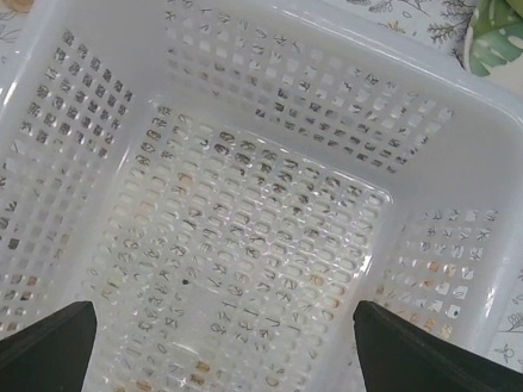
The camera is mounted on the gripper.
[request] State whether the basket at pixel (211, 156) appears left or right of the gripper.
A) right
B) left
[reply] B)
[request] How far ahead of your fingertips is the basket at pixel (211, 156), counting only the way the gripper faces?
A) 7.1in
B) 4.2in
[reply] A)
